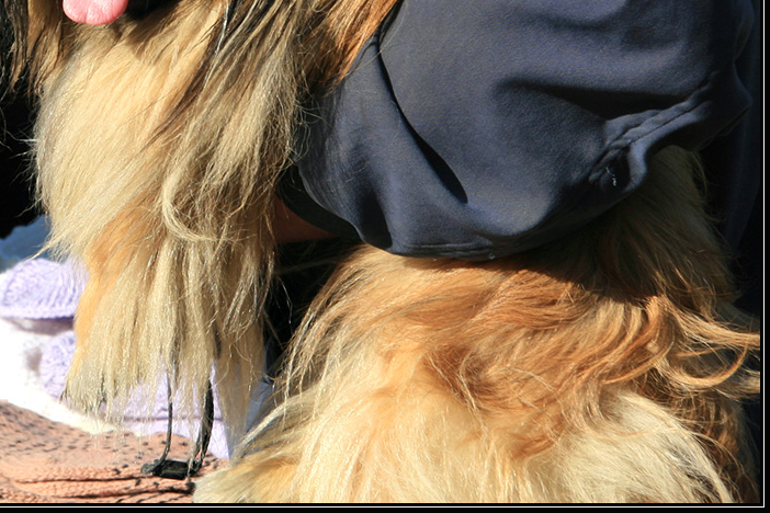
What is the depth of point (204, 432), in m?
1.46
